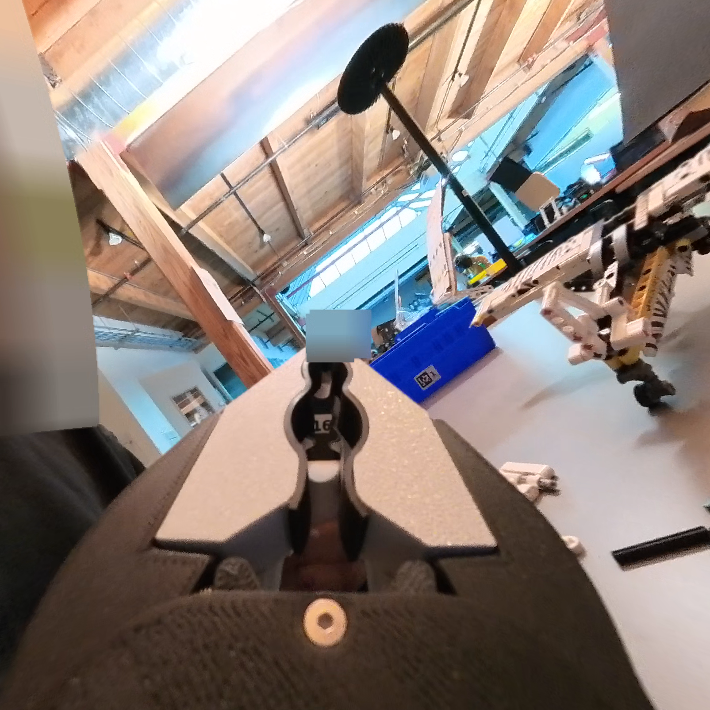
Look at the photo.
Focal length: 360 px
Which would the camera see as farther away: the spot at (253, 364) or the spot at (668, 117)?
Answer:
the spot at (253, 364)
How far does the camera sit from the spot at (236, 218)?
Answer:
about 4.92 meters
Between the spot at (542, 438) and the spot at (458, 53), which is at greater depth?
Answer:
the spot at (458, 53)
Of the spot at (223, 159) and the spot at (660, 412), which is a longer way from the camera?
Answer:
the spot at (223, 159)
How far do you reckon the spot at (668, 117) is from the spot at (223, 159)?
Answer:
about 2.51 meters
Tell me how far it is between the spot at (660, 412) and the spot at (236, 218).
Answer:
about 5.40 meters
